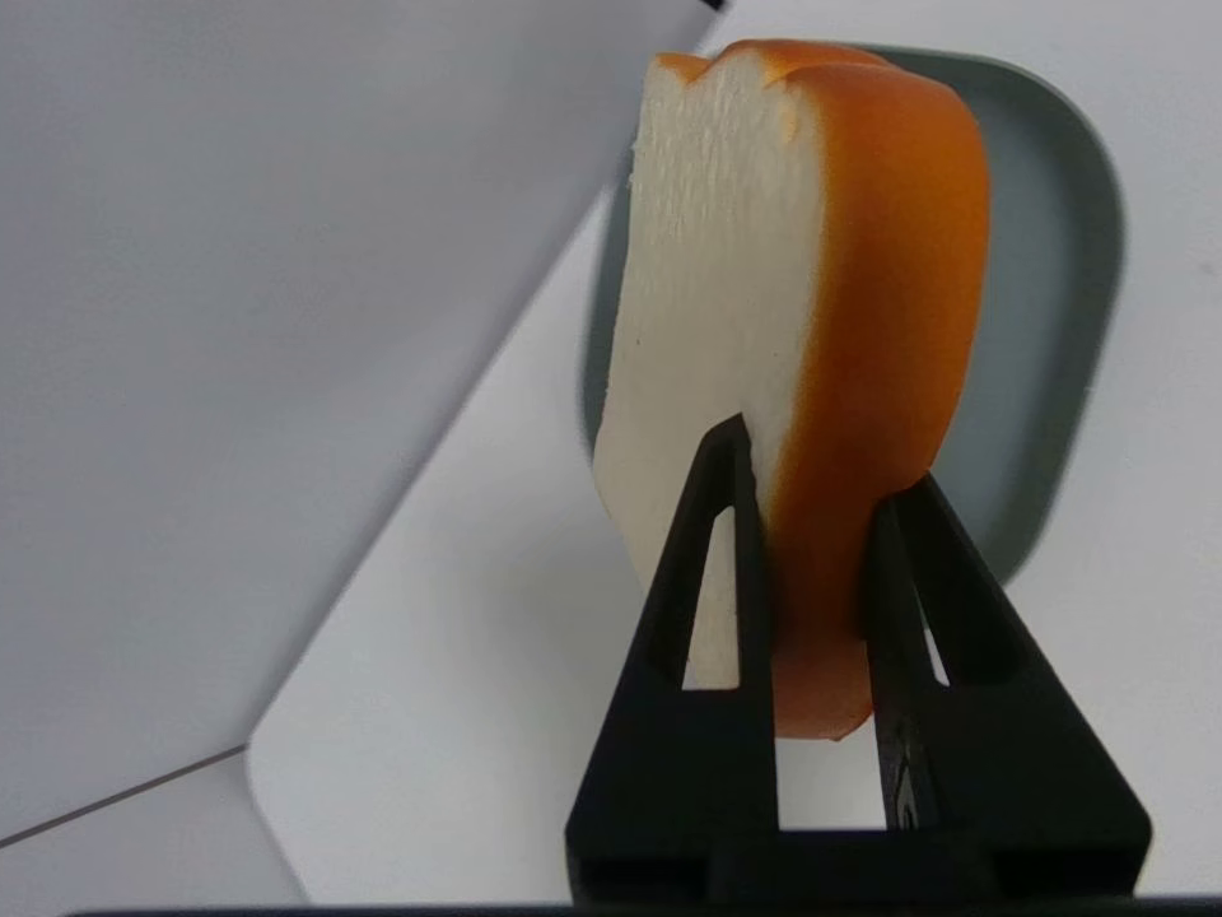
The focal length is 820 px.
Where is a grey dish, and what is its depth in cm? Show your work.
Location: (1057, 195)
Endpoints: (985, 59), (1051, 502)
Span in pixels = sqrt((1051 - 985)^2 + (502 - 59)^2) = 448 px
True span ≈ 10.8 cm
Distance = focal length * true span / span in pixels = 820 * 10.8 / 448 = 19.8 cm
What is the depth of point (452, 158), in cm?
25.1
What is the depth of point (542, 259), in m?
0.280
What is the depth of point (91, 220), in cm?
20.7
